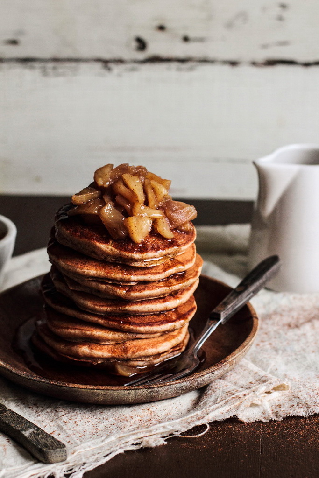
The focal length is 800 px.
Give the 3D distance separating the stack of pancakes seen at (117,297) and the fork seen at (212,324). Report lengths in m. Round it.
0.09
Could you tell me whether the stack of pancakes would fit into a gap 0.2 m wide?
yep
What's the depth to the pancake seen at (110,363), in m? Round it.
0.58
teleop here, will the cinnamon apple chunk seen at (113,221) fit between the pads at 0.03 m open?
yep
The caramelized apple slice seen at (128,171) — depth, in m? Round it.
0.60
Can u tell how long the cooked apple topping is
Report lengths in m. Round it.
0.09
From this vantage point, how far off is the stack of pancakes, in m? Round it.
0.56
